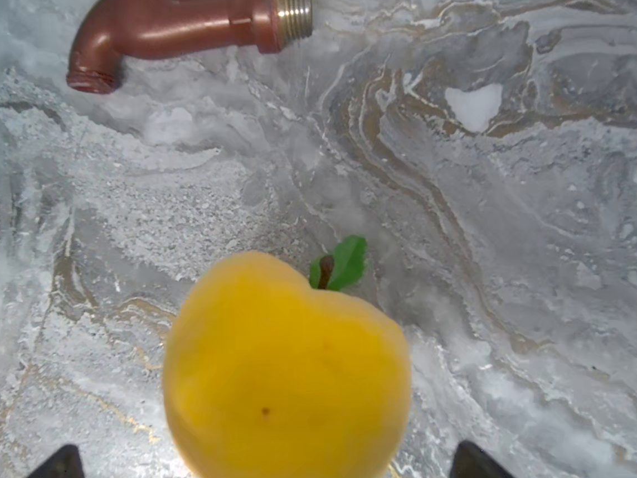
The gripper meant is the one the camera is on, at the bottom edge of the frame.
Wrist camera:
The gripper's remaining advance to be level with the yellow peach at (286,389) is 7 mm.
